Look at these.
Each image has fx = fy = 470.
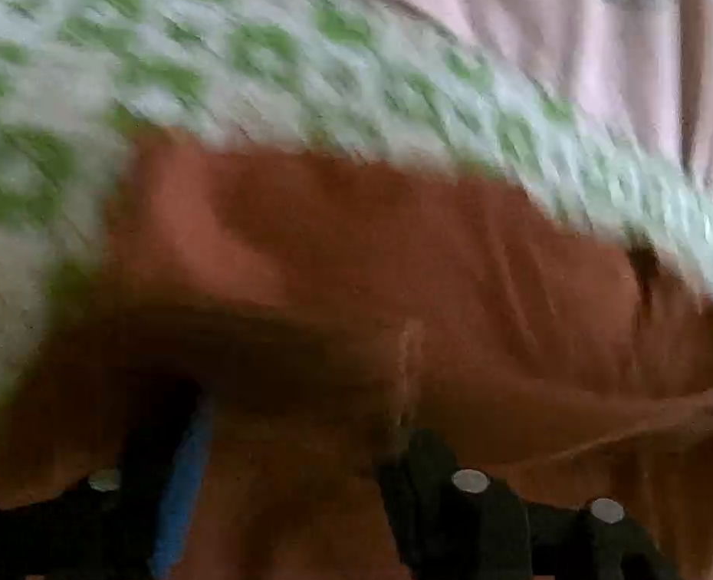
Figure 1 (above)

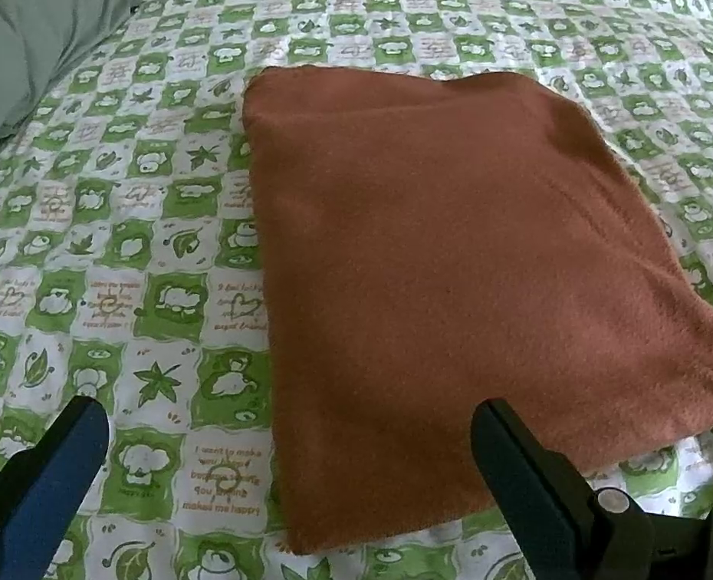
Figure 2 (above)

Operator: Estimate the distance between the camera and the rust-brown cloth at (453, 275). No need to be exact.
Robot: 225 mm
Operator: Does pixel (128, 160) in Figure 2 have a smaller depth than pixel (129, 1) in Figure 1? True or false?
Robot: False
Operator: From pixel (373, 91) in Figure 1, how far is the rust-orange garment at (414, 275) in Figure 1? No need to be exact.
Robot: 107 mm
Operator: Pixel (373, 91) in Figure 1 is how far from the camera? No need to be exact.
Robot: 224 mm
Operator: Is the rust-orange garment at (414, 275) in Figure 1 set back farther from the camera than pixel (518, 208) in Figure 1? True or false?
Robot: False
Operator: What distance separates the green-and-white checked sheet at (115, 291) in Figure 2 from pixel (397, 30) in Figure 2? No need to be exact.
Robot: 375 mm
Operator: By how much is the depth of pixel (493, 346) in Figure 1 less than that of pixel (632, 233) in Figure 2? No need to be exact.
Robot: 54 mm
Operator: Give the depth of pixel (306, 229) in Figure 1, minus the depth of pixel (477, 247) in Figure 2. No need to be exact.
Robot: -69 mm
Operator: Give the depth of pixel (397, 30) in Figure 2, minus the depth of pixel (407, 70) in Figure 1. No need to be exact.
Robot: 192 mm
